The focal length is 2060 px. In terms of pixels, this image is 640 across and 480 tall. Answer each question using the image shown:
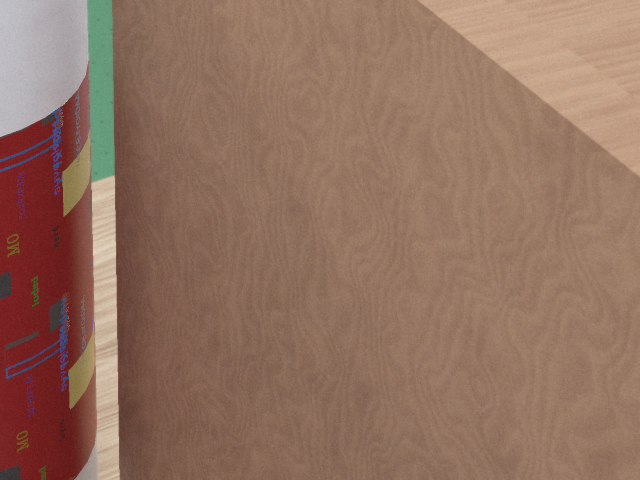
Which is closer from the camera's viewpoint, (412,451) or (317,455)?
(412,451)

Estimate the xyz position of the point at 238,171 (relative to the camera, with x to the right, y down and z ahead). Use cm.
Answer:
(-1.8, -1.5, 44.7)

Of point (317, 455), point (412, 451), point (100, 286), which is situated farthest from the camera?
point (100, 286)

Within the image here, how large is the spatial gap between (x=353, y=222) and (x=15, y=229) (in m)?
0.12

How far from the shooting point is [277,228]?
0.44m

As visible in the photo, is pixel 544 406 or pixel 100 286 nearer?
pixel 544 406

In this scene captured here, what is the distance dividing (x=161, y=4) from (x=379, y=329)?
0.339 ft

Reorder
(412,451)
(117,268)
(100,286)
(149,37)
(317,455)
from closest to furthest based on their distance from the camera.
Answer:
(412,451), (317,455), (149,37), (117,268), (100,286)

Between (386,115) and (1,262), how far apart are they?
0.15 meters

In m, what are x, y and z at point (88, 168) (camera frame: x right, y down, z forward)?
(-0.058, -0.018, 0.518)

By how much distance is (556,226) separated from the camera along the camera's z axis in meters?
0.34

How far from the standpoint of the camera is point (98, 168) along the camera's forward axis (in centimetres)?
200.1

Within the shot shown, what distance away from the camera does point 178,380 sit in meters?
0.51

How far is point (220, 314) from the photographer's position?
1.562ft

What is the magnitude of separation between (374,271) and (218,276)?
0.258 feet

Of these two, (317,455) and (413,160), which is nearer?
(413,160)

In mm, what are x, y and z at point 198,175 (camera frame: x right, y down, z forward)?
(-28, -15, 468)

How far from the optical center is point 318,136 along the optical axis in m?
0.41

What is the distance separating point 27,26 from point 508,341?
6.32 inches

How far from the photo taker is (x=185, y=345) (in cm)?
50.1

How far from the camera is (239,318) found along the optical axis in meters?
0.47

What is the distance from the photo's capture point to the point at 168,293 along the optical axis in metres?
0.50

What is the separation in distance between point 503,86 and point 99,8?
197.8cm
